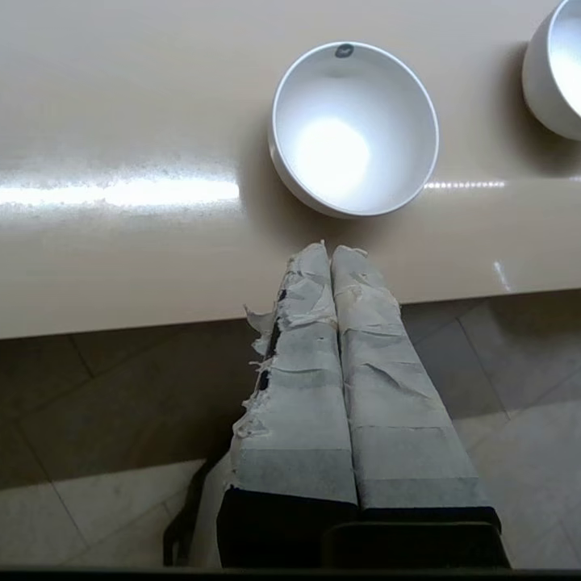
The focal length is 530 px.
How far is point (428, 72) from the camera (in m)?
0.426
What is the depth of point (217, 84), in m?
0.376
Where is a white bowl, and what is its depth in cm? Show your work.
Location: (354, 126)
Endpoints: (353, 42), (353, 216)
Apparent size = 216 − 42 = 174 px
Physical size ≈ 11.4 cm
Distance from the camera = focal length × physical size ÷ apparent size = 530 × 11.4 ÷ 174 = 34.7 cm
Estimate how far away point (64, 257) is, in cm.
34.0
